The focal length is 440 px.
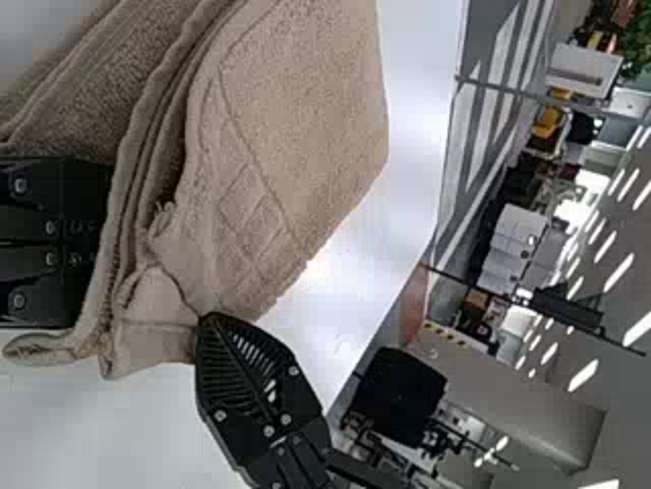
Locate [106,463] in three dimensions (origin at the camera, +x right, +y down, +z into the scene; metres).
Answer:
(-0.132, 0.133, 0.258)

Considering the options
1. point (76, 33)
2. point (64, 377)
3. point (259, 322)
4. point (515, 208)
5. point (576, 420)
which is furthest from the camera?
point (515, 208)

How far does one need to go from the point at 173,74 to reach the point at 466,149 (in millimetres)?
5034

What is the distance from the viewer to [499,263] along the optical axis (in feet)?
30.649

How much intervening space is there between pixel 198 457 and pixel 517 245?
9.275 m

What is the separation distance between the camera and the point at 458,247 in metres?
7.217

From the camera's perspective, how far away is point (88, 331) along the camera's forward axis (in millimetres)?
154

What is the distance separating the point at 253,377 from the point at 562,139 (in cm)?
977.6

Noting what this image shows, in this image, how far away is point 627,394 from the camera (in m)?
5.441

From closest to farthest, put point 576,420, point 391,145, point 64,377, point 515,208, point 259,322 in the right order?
point 64,377 → point 259,322 → point 391,145 → point 576,420 → point 515,208

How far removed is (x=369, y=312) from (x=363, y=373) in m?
4.274

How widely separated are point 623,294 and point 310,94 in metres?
8.260

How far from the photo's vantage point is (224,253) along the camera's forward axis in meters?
0.226

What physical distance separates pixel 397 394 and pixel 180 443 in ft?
14.872

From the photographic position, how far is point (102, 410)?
23.7 centimetres

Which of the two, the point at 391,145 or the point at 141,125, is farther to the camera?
the point at 391,145

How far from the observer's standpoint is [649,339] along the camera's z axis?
5553mm

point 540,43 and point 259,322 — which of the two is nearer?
point 259,322

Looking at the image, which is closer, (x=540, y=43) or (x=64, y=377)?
(x=64, y=377)

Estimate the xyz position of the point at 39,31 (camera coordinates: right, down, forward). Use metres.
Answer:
(-0.094, -0.070, 0.137)

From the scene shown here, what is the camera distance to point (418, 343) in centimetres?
680.5

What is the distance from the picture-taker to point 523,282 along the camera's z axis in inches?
387.06

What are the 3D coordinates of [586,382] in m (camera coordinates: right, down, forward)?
(3.849, 2.030, 6.681)
